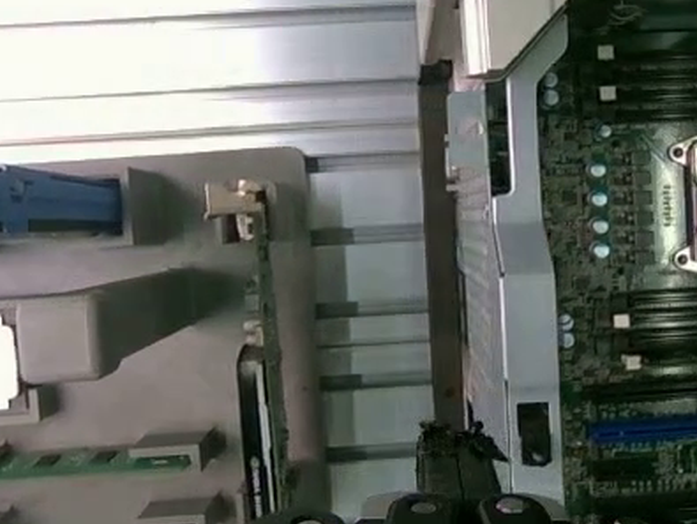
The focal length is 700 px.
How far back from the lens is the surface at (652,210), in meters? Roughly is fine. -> ~0.34 m.
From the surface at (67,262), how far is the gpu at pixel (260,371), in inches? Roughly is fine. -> ~6 in.
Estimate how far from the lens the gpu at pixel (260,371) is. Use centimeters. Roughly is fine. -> ~30 cm.
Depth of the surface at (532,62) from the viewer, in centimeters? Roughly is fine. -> ~22 cm.
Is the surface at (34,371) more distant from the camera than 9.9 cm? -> Yes.
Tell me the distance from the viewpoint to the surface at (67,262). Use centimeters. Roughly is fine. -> ~38 cm.
